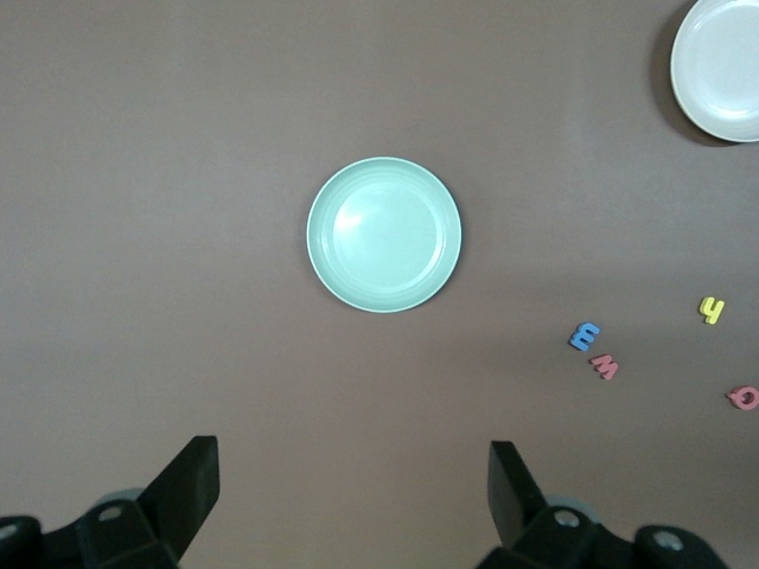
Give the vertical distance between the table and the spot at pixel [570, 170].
Its height is 0 cm.
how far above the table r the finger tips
The drop is 47 cm.
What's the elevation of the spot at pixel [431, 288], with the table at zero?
Its height is 2 cm.
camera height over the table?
It's 62 cm up.
